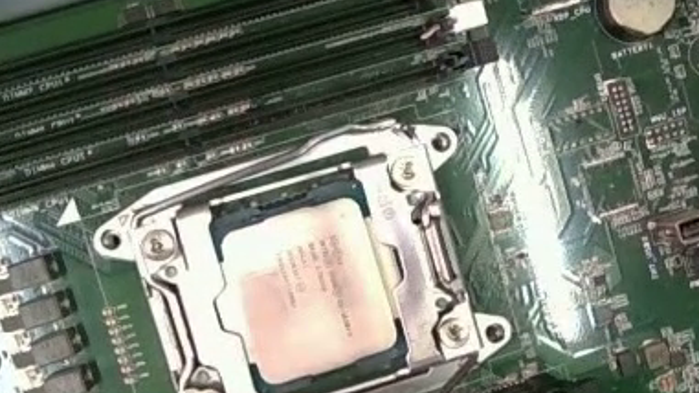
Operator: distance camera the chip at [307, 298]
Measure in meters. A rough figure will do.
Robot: about 0.19 meters
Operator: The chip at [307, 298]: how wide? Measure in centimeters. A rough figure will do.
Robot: about 4 centimeters
